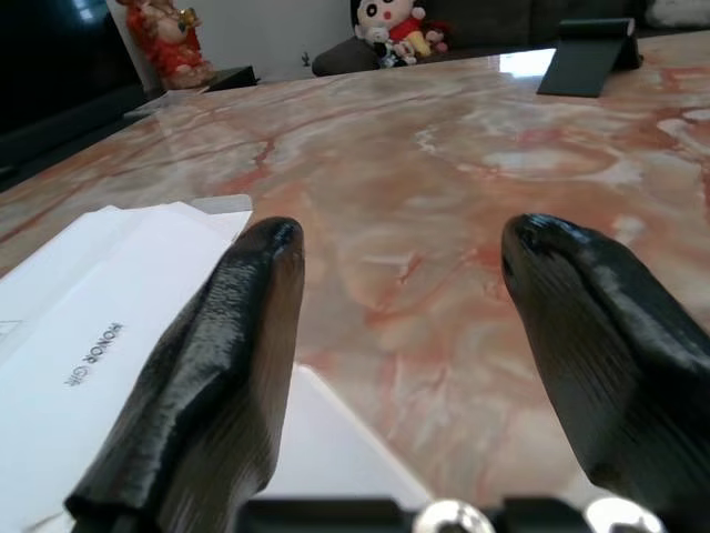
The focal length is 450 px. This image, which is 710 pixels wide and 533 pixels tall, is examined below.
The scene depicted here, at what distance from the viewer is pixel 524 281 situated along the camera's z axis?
0.294ft

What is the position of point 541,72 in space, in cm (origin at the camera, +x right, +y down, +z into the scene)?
(23.7, -23.5, 55.1)

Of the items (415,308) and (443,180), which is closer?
(415,308)

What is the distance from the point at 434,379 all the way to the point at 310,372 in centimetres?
5.7

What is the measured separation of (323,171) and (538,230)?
1.157 feet

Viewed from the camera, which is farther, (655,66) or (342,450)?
(655,66)

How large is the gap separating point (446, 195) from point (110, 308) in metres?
0.23

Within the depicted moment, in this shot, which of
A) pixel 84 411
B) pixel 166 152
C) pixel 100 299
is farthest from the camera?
pixel 166 152

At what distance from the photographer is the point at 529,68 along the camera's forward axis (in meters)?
0.58

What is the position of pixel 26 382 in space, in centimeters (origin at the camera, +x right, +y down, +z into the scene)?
(-13.8, 5.1, 19.2)

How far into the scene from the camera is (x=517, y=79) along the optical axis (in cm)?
54.9

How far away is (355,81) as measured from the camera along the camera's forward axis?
0.69 m

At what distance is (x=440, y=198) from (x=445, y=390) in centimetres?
17.7

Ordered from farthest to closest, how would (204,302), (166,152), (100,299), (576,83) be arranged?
(166,152) > (576,83) > (100,299) > (204,302)

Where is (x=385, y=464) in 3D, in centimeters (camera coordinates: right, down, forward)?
(1.2, 7.1, 15.8)

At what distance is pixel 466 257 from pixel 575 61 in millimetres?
337

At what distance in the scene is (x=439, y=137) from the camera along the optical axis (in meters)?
0.44

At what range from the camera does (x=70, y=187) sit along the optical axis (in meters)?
0.54

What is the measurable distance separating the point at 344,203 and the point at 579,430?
0.30 meters

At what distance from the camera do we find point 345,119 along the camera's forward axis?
0.54 metres

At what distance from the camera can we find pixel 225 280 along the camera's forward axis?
67mm

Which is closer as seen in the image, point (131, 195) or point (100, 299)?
point (100, 299)

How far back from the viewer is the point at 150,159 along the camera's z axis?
0.57m
